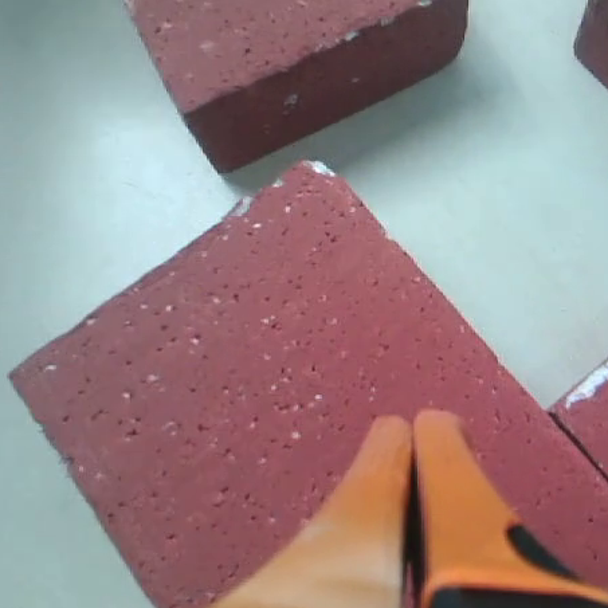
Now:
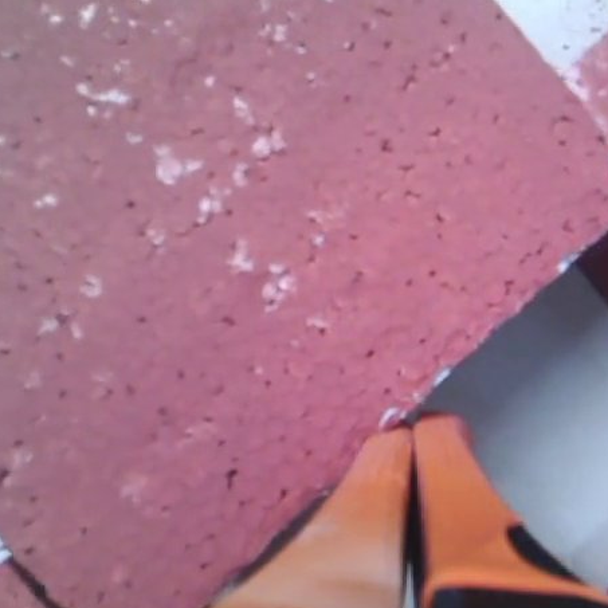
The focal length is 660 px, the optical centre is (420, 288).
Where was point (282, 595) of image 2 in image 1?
on the gripper
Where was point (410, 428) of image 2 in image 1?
on the gripper
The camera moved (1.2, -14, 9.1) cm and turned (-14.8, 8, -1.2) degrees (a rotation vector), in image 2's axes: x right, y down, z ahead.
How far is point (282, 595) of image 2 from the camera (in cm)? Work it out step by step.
Same point in image 1: it moves with the camera, so can't triangulate
Depth ≈ 6.5 cm
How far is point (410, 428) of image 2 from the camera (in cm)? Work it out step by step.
Same point in image 1: it moves with the camera, so can't triangulate
Depth ≈ 10.8 cm
